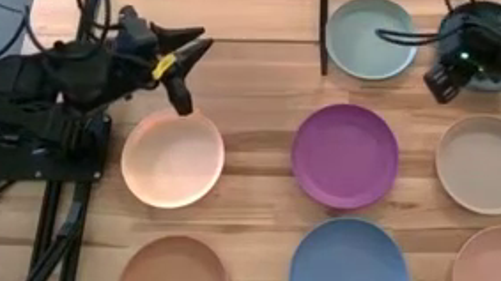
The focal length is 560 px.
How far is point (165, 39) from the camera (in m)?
0.814
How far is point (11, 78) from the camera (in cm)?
72.8
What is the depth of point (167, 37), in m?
0.813
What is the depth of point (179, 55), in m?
0.795
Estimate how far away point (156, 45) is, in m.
0.740
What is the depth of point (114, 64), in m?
0.763
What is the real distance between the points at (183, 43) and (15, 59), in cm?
22.4
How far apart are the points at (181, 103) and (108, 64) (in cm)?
11.4
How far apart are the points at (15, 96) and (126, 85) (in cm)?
13.6
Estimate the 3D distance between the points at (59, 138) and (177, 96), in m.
0.281
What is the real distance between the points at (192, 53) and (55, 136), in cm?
28.6
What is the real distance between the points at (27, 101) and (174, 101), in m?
0.183
